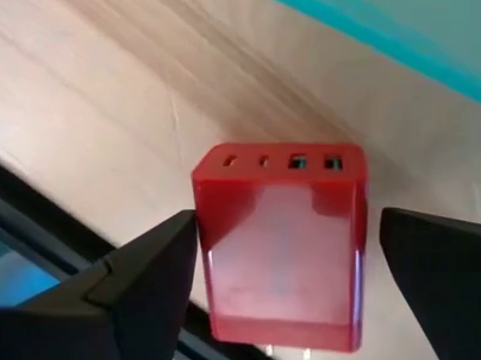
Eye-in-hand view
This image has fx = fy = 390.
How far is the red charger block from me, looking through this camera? 99 mm.
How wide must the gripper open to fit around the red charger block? 43 mm.
